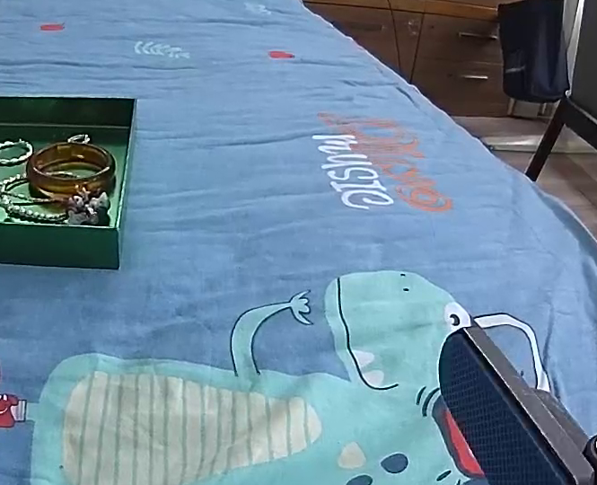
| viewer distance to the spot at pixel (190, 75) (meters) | 0.688 |
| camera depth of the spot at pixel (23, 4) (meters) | 0.918 |
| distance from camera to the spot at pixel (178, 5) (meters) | 1.013 |
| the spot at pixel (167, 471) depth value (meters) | 0.256 |
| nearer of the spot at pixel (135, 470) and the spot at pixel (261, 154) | spot at pixel (135, 470) |
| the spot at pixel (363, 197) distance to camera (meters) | 0.480 |
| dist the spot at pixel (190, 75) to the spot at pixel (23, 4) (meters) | 0.521 |
